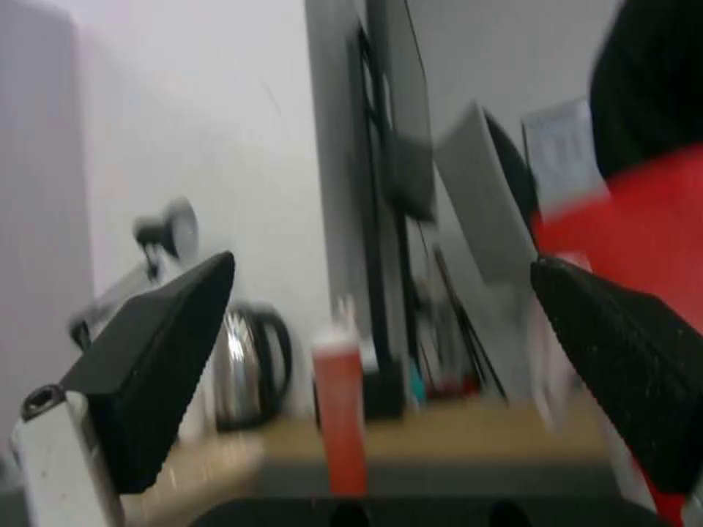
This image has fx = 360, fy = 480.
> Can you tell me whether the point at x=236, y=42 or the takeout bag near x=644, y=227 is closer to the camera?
The takeout bag near x=644, y=227.
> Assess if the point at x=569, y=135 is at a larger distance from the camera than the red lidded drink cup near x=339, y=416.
Yes.
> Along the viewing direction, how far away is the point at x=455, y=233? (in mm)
About 2979 mm.
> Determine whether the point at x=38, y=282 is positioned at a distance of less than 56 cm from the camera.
No.
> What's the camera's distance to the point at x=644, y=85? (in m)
About 0.958 m.
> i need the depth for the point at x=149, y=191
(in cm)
About 108.1 cm.
